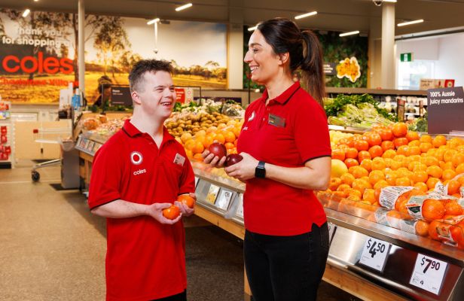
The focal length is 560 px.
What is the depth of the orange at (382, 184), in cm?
277.9
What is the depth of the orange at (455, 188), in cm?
239.6
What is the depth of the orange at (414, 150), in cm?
323.2
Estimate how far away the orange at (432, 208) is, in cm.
199.8
